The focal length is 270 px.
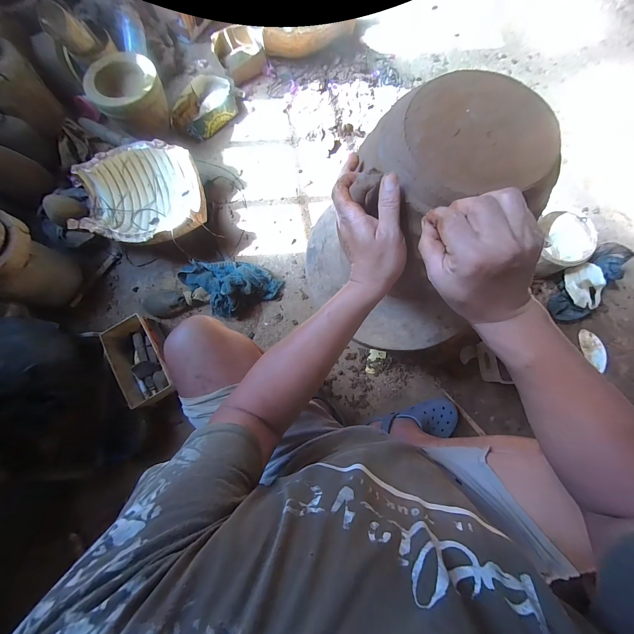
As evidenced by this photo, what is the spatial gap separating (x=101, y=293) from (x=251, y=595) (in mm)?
976

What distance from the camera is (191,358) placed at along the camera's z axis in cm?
43.5

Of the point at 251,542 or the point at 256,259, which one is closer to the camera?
the point at 251,542

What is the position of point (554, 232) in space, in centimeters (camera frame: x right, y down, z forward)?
(74.8, -26.6, 85.1)

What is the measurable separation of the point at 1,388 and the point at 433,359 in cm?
106.5

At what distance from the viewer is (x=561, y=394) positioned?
265 millimetres

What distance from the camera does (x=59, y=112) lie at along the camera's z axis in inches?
35.31

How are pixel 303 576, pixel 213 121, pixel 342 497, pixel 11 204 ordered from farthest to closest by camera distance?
1. pixel 213 121
2. pixel 11 204
3. pixel 342 497
4. pixel 303 576

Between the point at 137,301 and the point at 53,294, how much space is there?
8.23 inches

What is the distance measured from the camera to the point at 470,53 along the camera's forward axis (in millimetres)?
1027

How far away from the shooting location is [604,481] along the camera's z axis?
0.839ft

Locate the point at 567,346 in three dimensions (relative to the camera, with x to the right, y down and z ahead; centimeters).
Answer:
(24.3, 2.9, 26.3)

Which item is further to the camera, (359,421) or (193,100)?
(193,100)

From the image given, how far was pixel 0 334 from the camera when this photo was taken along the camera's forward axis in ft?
2.007

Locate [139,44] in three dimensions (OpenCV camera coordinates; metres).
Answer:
(-0.620, -0.953, 0.947)

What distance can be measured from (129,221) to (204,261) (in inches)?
10.60

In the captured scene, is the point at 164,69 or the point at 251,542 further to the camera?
the point at 164,69

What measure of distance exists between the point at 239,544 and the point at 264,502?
46 mm

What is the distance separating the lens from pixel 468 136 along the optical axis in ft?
0.955

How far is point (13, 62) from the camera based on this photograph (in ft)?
2.539

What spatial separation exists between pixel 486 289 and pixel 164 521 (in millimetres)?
316

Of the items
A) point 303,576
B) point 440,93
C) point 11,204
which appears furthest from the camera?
point 11,204

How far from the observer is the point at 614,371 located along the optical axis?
0.794 m
